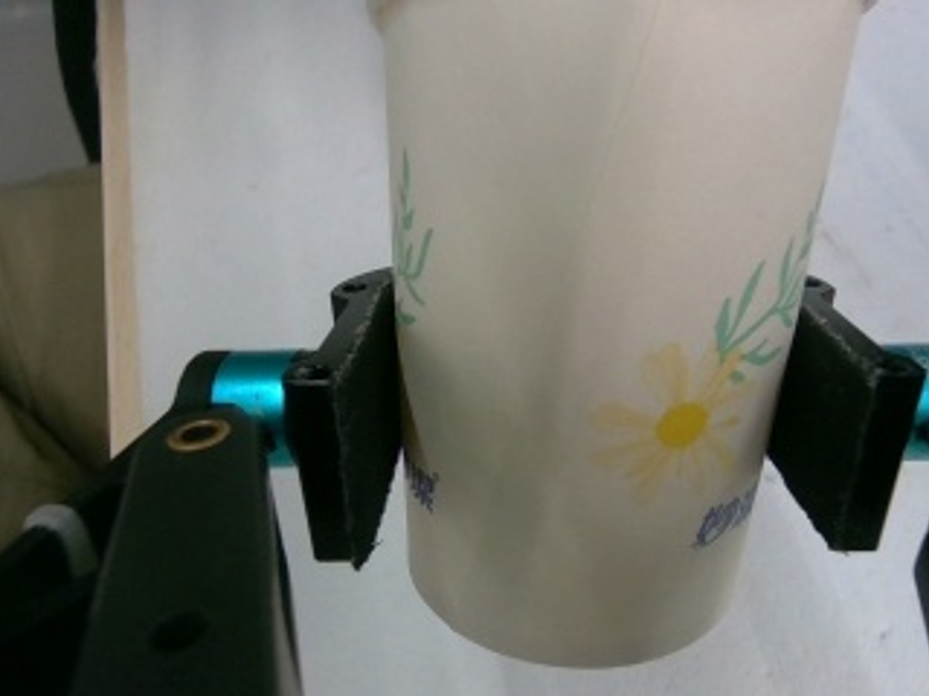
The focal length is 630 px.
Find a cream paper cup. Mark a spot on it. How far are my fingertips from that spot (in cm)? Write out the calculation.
Where the fingertips would meet: pixel (574, 384), depth ~ 11.2 cm
Cream paper cup: pixel (614, 126), depth ~ 5.7 cm
Ahead = object depth - fingertip depth = 5.7 - 11.2 = -5.5 cm
Right of the fingertips ~ -0.1 cm
Down from the fingertips ~ -2.7 cm
Distance = sqrt(ahead**2 + right**2 + down**2) = sqrt((-5.5)**2 + (-0.1)**2 + (-2.7)**2) = 6.1 cm
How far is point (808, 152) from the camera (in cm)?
6.4
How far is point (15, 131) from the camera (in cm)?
97.4
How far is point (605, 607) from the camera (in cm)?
7.4
